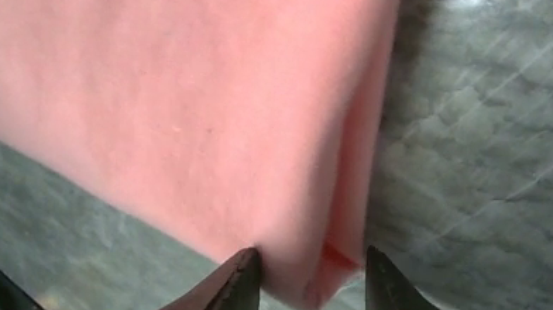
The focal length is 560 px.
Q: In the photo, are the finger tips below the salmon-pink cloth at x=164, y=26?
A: yes
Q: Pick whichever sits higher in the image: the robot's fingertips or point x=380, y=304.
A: the robot's fingertips
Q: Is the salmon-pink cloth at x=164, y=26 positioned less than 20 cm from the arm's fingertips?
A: yes
